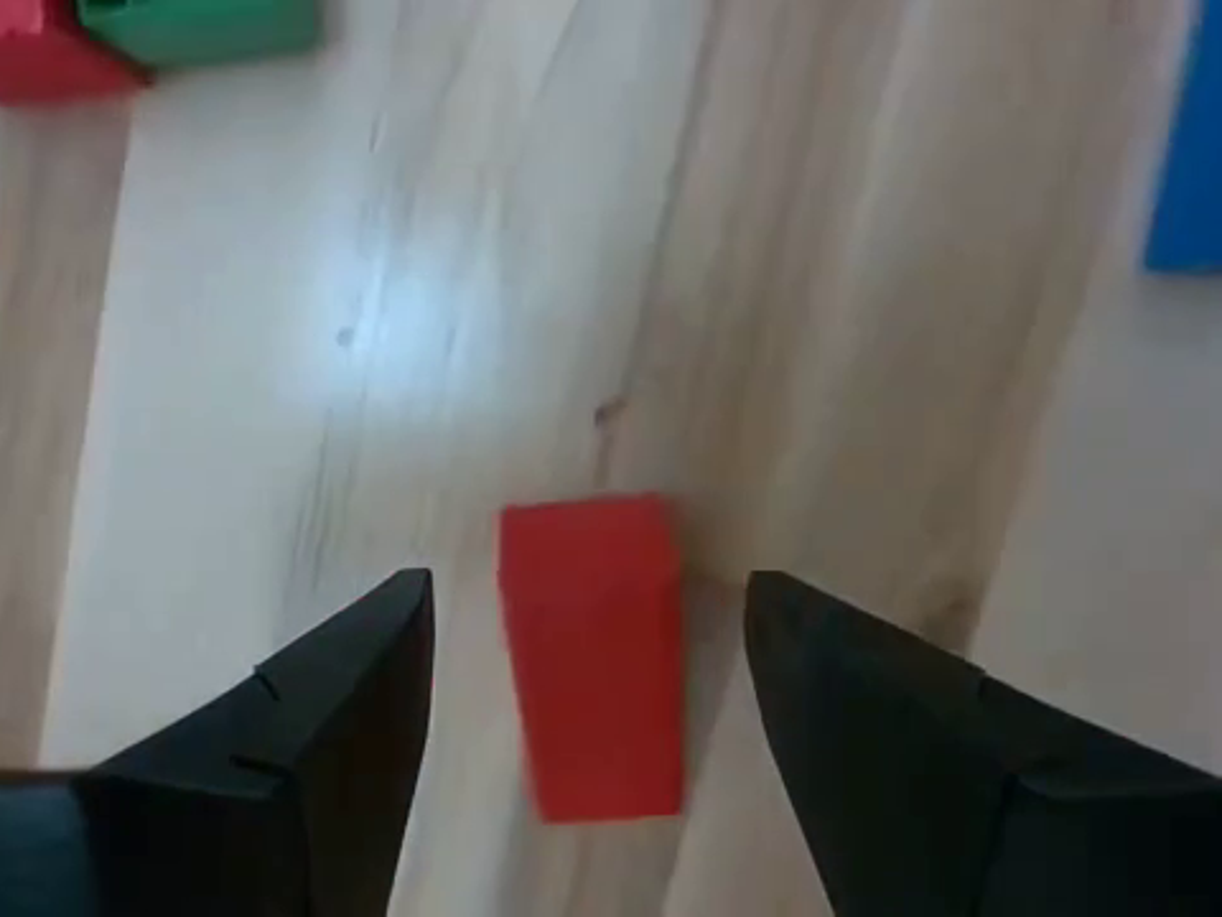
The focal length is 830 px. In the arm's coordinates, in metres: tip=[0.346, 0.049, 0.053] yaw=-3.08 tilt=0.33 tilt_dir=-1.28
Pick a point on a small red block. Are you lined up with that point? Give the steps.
Small red block: at (589, 655)
Where the gripper would land: (598, 577)
Error right in the image: about -0.002 m
Error up in the image: about -0.014 m
Image right, in the arm's axes = (cos(yaw), sin(yaw)) = (cos(-3.08), sin(-3.08)) = (-0.998, -0.062)
Image up, in the arm's axes = (-sin(yaw), cos(yaw)) = (0.062, -0.998)
Move = error right * image right + error up * image up = -0.002 * (-0.998, -0.062) + (-0.014) * (0.062, -0.998) = (0.001, 0.014) m
Goal = tip + move = (0.346, 0.049) + (0.001, 0.014) = (0.347, 0.063) m
Distance to move = sqrt(0.001^2 + 0.014^2) = 0.014 m
Lined up (within 0.02 m)? 0.014 < 0.02, so yes
